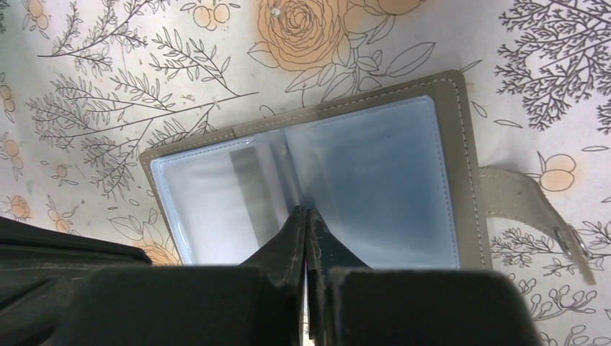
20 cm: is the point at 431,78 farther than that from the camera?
no
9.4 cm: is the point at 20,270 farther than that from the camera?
yes
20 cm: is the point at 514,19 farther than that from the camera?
no
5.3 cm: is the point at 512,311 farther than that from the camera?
no
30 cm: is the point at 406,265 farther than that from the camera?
no
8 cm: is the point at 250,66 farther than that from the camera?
yes
